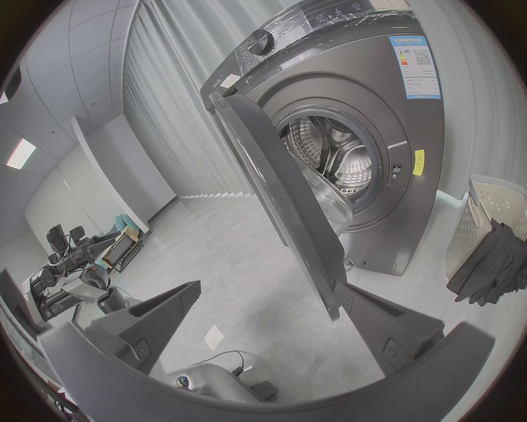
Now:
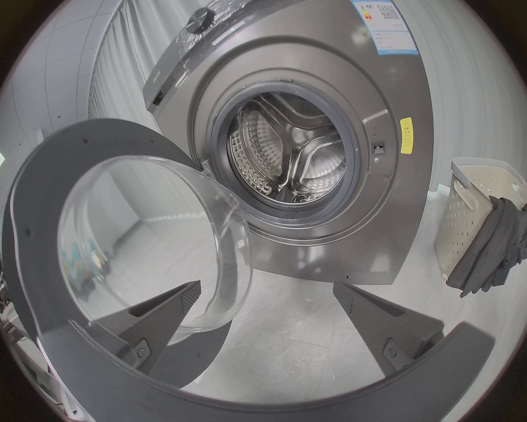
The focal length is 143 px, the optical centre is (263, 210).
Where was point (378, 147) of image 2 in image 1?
[396, 167]
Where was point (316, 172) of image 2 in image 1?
[349, 168]
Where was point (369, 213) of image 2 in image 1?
[386, 213]
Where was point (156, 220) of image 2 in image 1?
[192, 198]
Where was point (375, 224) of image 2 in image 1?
[390, 222]
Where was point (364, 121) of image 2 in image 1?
[388, 147]
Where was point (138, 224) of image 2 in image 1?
[175, 200]
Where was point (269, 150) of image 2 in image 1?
[310, 146]
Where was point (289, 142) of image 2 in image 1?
[328, 139]
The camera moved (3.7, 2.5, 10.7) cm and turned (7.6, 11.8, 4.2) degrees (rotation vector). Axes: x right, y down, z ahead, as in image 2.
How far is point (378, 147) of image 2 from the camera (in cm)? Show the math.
In image 1: (396, 167)
Lens distortion: too large to triangulate
Estimated depth ≈ 17.5 cm
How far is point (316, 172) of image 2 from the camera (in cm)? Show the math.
In image 1: (349, 168)
Lens distortion: too large to triangulate
Estimated depth ≈ 51.5 cm
